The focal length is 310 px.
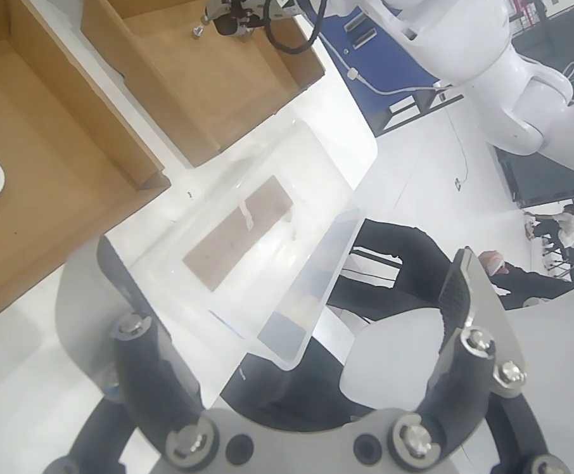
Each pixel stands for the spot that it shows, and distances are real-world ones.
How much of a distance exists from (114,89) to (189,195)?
0.509ft

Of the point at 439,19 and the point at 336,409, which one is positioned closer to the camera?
the point at 439,19

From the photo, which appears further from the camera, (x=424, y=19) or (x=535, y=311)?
(x=535, y=311)

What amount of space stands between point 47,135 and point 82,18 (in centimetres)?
14.8

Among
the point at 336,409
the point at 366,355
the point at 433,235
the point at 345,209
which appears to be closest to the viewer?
the point at 366,355

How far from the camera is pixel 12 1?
10.89 inches

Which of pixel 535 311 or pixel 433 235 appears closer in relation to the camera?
pixel 535 311

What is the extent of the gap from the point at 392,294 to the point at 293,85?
2.830 ft

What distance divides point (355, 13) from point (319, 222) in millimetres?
1036

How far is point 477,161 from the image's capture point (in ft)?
12.219

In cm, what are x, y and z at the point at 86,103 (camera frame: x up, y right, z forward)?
(13.7, -20.6, 31.8)

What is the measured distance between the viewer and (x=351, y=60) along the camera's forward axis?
1.265 meters

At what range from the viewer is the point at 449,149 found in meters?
3.167

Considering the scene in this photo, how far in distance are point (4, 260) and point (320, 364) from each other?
25.81 inches

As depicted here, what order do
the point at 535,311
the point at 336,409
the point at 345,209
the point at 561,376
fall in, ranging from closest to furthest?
the point at 561,376, the point at 535,311, the point at 345,209, the point at 336,409

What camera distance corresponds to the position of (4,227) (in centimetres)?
29.0

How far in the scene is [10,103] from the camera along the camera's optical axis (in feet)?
1.010

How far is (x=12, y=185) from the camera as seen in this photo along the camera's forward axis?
0.300 m

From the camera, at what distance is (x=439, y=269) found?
1.177 meters

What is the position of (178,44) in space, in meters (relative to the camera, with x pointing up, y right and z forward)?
(0.282, -0.158, 0.447)

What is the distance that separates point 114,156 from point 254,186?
0.663 feet

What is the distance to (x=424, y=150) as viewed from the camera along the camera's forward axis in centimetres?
270.5

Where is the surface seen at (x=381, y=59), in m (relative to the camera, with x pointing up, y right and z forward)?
(0.720, 0.380, 1.195)
